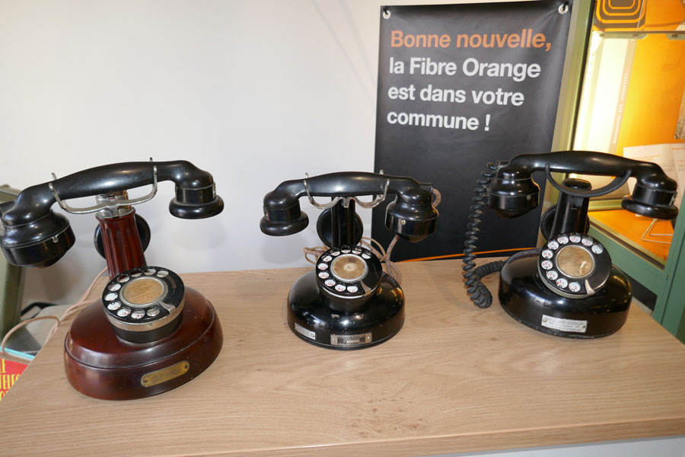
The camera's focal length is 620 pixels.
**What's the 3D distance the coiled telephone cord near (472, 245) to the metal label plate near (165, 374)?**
42.3 centimeters.

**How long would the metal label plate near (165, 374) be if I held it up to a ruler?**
5.7 centimeters.

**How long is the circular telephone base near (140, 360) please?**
17.4 centimeters.

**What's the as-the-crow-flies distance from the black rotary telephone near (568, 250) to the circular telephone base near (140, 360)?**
52.5 centimeters.

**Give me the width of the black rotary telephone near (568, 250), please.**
23.2 centimeters.

